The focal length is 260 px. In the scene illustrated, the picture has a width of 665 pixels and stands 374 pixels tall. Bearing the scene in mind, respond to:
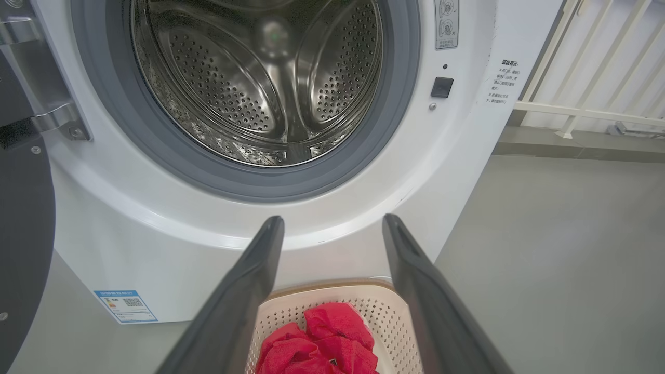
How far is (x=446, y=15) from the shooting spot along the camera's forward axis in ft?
0.790

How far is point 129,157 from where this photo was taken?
27.7 cm

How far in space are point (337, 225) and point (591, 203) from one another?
1.105 m

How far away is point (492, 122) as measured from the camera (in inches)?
11.75

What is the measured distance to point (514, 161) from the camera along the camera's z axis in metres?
1.138

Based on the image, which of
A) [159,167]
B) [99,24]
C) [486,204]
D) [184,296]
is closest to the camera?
[99,24]

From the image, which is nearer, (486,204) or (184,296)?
(184,296)

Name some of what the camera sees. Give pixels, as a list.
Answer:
- drum (249, 78)
- washing machine door (20, 234)

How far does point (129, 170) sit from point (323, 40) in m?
0.404

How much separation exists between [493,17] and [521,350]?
1.888 ft

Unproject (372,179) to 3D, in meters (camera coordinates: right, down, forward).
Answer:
(0.056, -0.001, 0.348)

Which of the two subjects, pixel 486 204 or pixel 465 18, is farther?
pixel 486 204

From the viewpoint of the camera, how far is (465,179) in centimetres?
34.6

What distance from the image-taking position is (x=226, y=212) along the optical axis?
1.121ft

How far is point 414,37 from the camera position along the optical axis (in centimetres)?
24.8

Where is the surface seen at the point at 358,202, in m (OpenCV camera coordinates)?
(0.038, 0.031, 0.367)

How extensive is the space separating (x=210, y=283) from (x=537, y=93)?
5.258 ft

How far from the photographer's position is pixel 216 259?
1.203 feet
